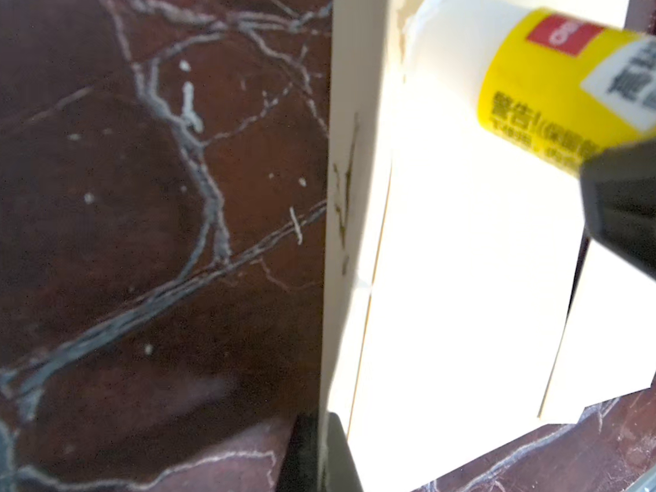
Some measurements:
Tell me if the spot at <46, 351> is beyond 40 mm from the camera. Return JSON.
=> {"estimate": true}
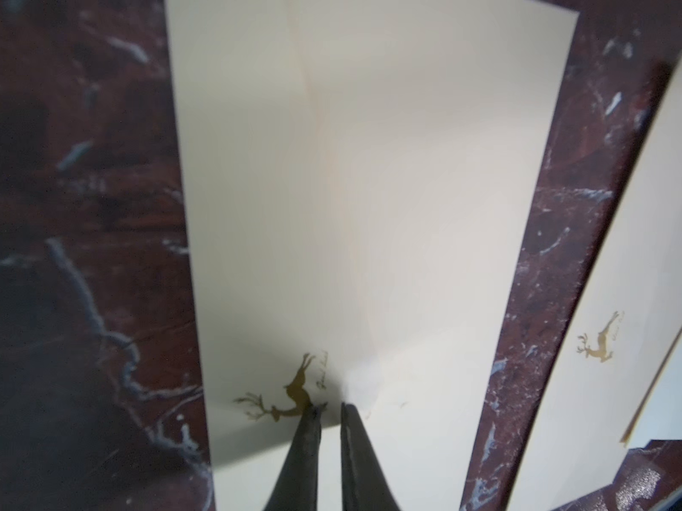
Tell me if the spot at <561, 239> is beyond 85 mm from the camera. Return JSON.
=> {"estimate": true}
